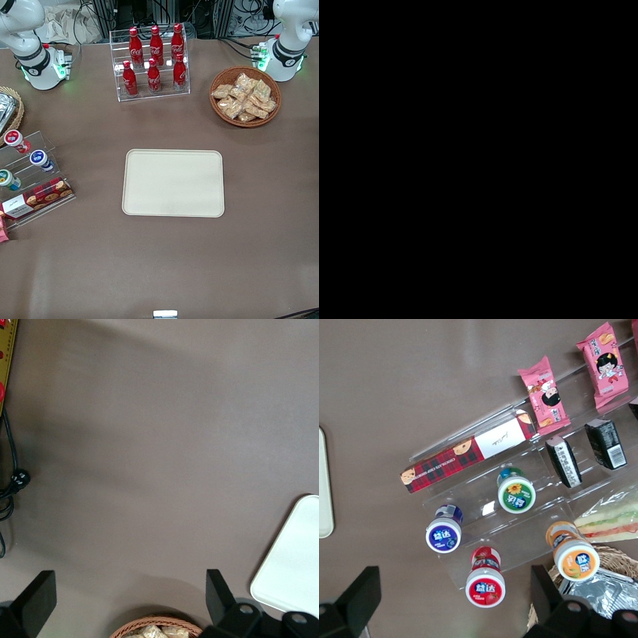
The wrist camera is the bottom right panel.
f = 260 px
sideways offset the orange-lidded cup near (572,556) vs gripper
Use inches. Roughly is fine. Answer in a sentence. Centering the tool tip on the orange-lidded cup near (572,556) calls for a sideways translation of 5 in to the right.
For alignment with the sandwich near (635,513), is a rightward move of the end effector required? Yep.
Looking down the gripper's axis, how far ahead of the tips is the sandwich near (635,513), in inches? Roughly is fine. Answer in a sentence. The approach depth from the fingertips to the sandwich near (635,513) is about 7 in.
